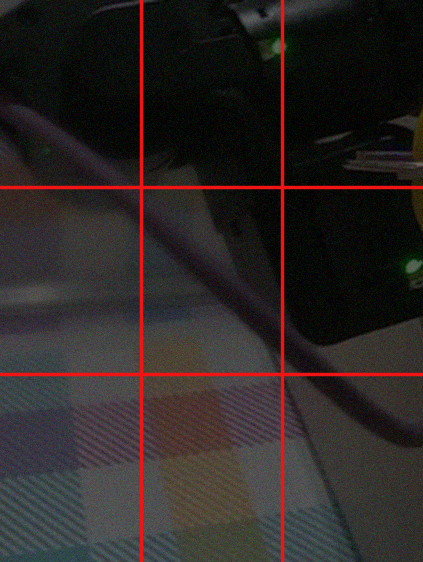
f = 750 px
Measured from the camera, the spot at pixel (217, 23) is 22 cm away.
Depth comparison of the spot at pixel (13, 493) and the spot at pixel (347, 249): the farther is the spot at pixel (13, 493).
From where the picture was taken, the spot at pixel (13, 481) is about 83 cm away.
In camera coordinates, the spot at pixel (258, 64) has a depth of 23 cm.
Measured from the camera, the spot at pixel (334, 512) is 84 cm away.
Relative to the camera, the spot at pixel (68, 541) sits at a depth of 78 cm.
